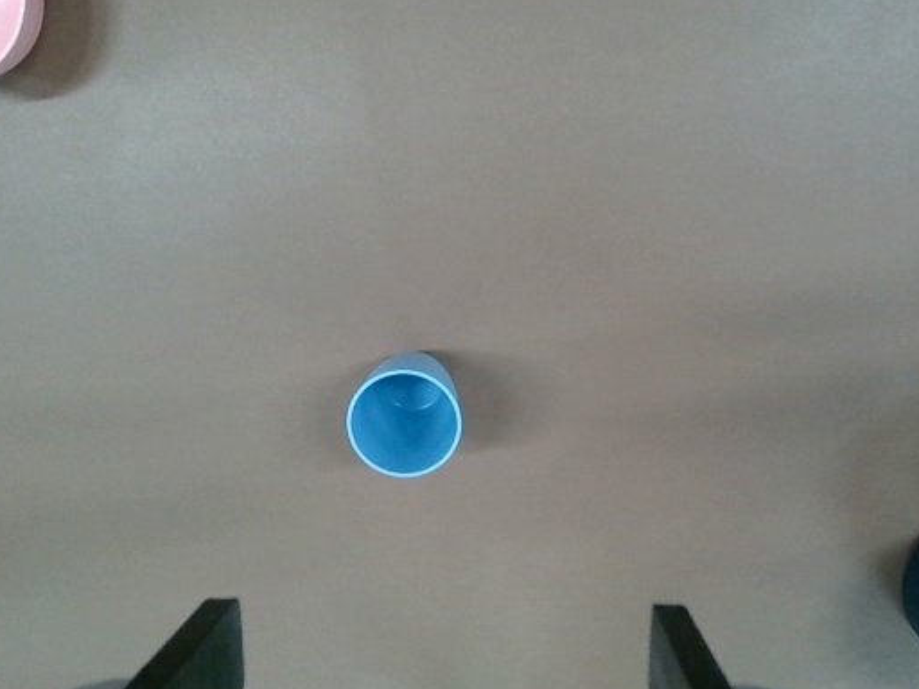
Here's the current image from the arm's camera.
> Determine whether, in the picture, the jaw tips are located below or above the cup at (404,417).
below
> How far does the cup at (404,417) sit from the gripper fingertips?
41.1cm
